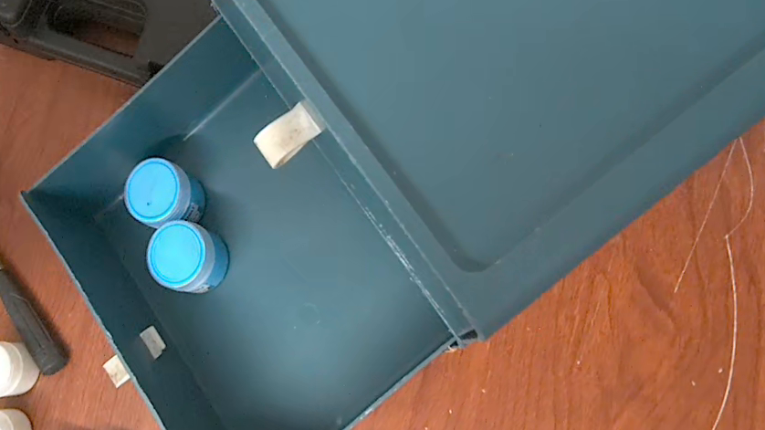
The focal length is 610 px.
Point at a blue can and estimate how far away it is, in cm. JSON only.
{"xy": [164, 197], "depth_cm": 33.1}
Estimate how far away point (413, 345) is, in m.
0.334
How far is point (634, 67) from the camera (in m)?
0.177
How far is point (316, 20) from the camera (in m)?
0.198
